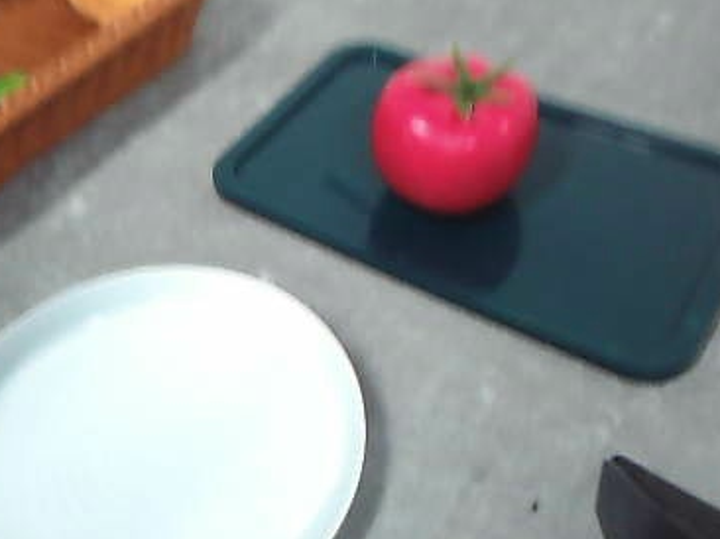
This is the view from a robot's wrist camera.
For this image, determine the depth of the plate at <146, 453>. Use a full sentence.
The camera sees the plate at <146, 453> at a depth of 0.377 m.
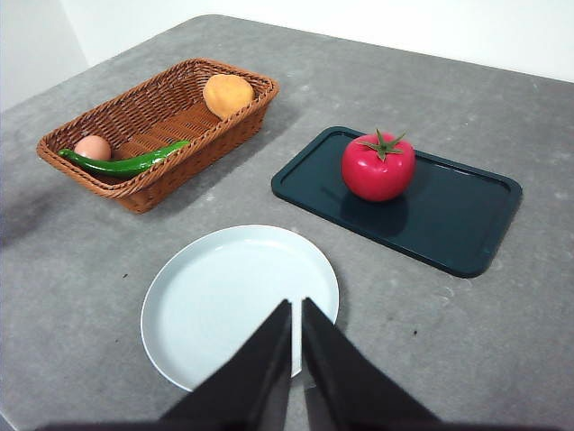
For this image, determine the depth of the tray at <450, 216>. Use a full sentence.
The camera sees the tray at <450, 216> at a depth of 0.449 m.
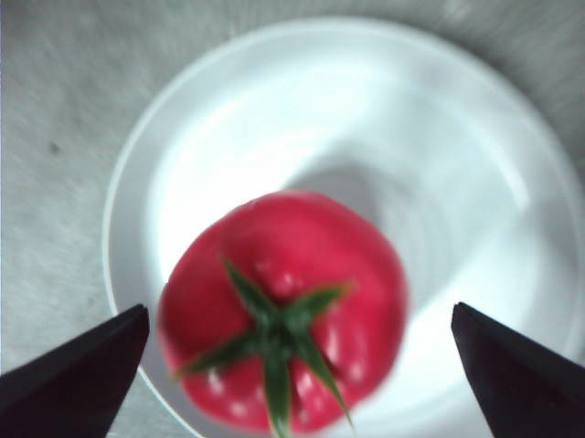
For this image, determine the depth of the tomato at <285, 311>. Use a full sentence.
The camera sees the tomato at <285, 311> at a depth of 0.112 m.
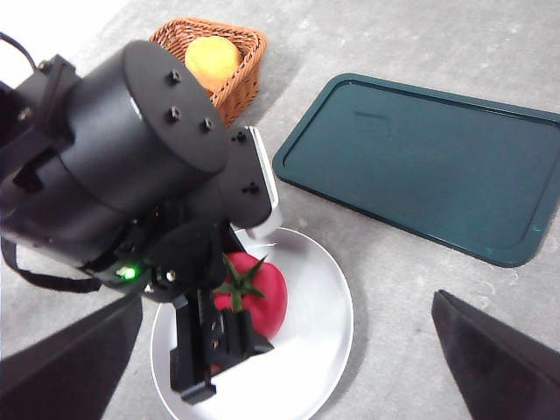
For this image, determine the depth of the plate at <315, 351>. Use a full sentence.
The camera sees the plate at <315, 351> at a depth of 0.324 m.
